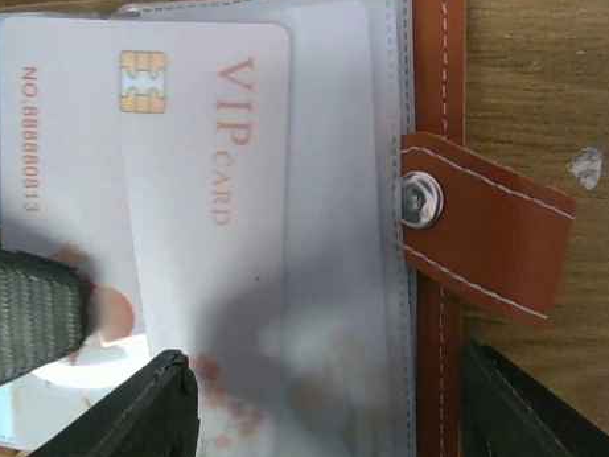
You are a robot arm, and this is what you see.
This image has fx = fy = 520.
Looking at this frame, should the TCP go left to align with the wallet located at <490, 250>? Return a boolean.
false
